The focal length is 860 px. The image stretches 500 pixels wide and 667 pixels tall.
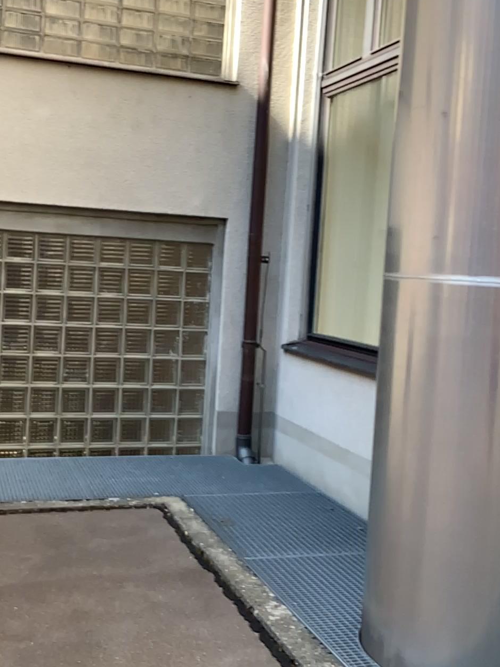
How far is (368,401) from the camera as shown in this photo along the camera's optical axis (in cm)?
500

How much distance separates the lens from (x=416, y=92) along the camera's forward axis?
9.33 ft

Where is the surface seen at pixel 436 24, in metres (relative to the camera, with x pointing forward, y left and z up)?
(2.74, -0.60, 0.99)

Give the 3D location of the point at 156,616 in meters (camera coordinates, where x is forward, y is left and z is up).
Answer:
(3.31, 0.36, -1.08)

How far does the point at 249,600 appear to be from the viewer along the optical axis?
3.47 metres

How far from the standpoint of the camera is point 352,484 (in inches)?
197

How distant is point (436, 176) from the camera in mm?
2772

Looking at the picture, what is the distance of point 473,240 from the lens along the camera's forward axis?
2.72m

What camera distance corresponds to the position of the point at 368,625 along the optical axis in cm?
311

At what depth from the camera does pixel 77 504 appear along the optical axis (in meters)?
4.61

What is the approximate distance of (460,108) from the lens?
2.71 metres

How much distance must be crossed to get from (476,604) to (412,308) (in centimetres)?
95

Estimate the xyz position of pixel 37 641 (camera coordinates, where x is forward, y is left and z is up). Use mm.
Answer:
(3055, 753, -1084)
